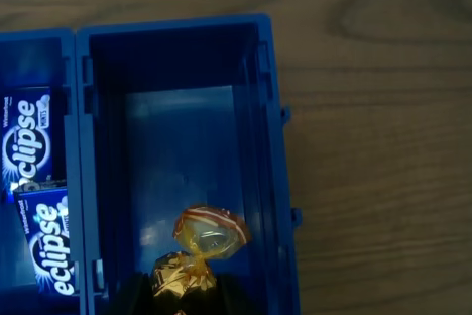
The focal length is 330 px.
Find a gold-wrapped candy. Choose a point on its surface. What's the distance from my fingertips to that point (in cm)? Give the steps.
Where the fingertips would meet: at (188, 273), depth ≈ 9.9 cm
Gold-wrapped candy: at (208, 234), depth ≈ 8.5 cm
Ahead = object depth - fingertip depth = 8.5 - 9.9 = -1.4 cm
Right of the fingertips ≈ 0.5 cm
Down from the fingertips ≈ -1.4 cm
Straight-line distance = √(ahead² + right² + down²) = √((-1.4)² + 0.5² + (-1.4)²) = 2.0 cm
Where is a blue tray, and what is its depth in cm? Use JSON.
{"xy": [82, 138], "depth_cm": 16.0}
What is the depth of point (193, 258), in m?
0.087
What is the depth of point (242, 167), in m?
0.232
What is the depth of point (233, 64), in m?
0.213
